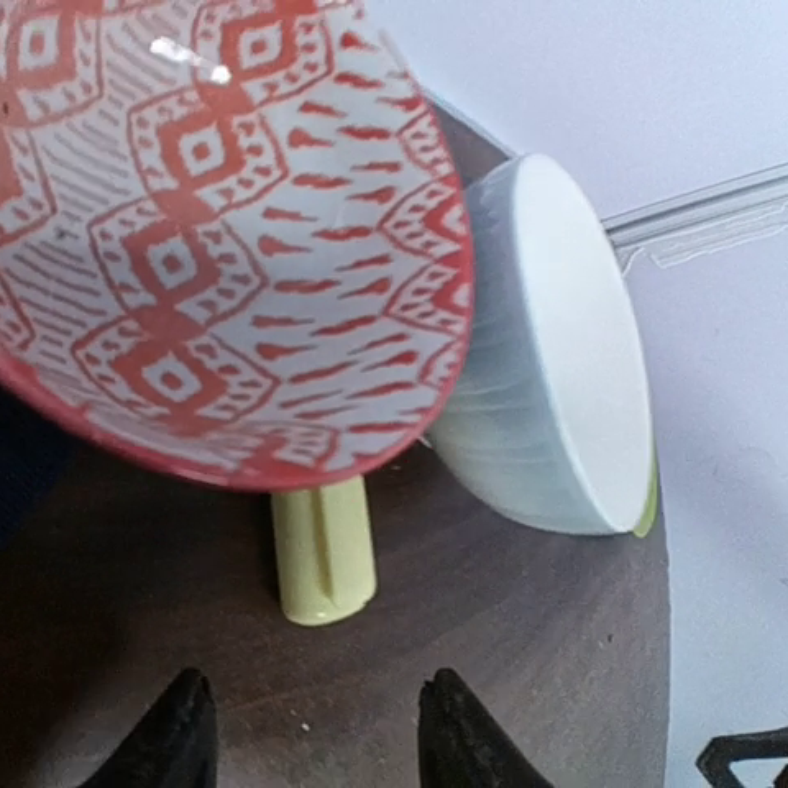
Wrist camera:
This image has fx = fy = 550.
Camera frame vertical offset sign from the tool axis for the white bowl near (545, 426): up
lateral gap from the gripper to the white bowl near (545, 426) (millimeters): right: 50
jaw tips to the white bowl near (545, 426) forward along the approach axis (millimeters): 40
